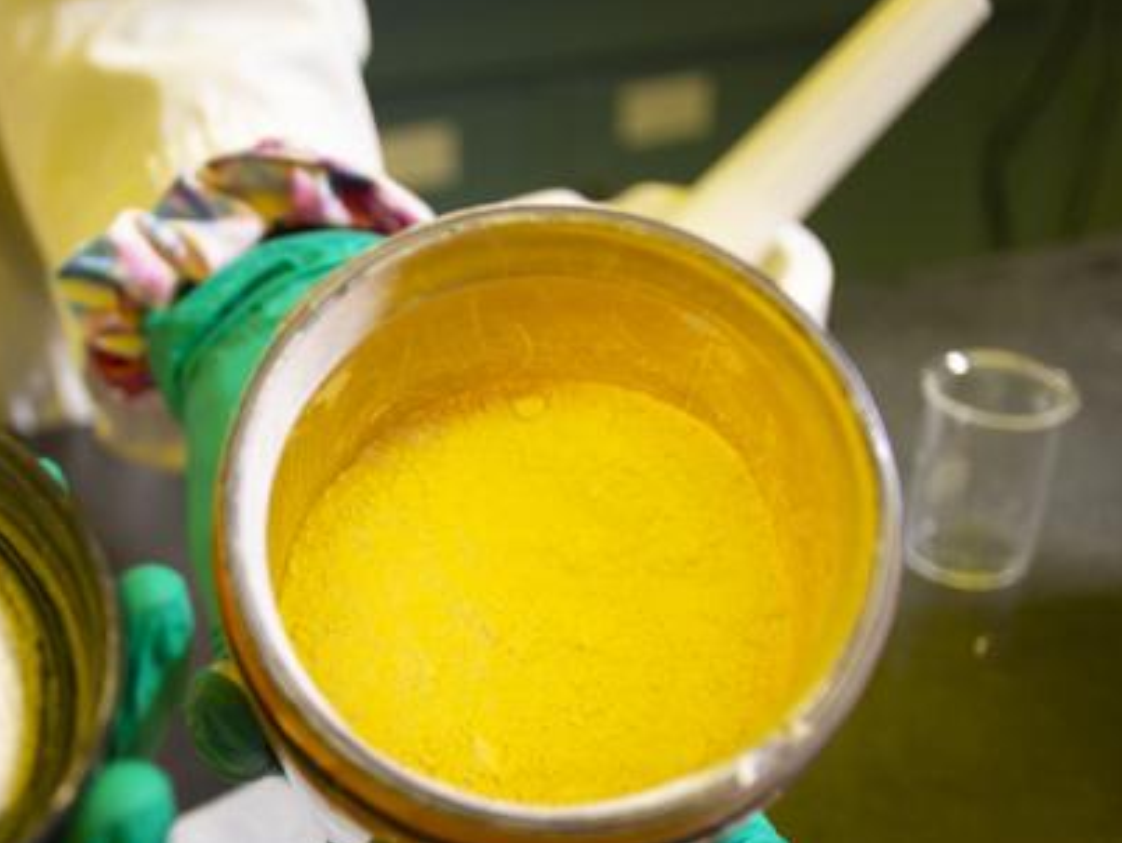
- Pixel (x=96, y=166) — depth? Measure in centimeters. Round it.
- 51 cm
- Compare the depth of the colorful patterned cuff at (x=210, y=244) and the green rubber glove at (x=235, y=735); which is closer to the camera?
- the green rubber glove
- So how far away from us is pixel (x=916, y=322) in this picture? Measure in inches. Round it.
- 26 in
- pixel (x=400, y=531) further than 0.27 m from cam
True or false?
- true
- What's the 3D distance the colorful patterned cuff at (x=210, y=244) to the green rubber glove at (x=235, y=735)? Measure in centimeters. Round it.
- 14 cm
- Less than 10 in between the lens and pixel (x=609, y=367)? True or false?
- false
